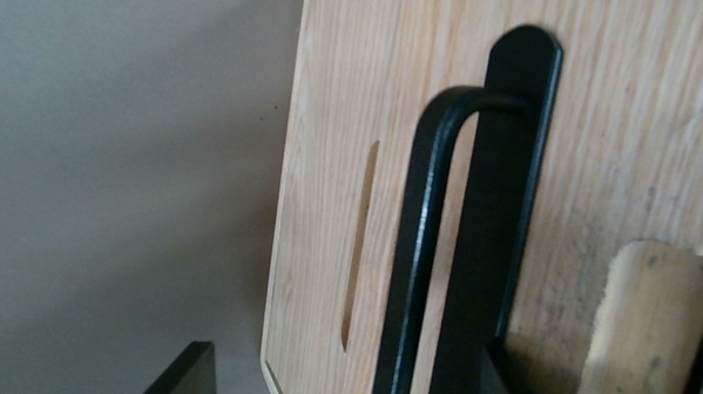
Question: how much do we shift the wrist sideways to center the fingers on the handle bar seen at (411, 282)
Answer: 2.1 centimetres right.

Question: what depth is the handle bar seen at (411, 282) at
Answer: About 13.0 centimetres.

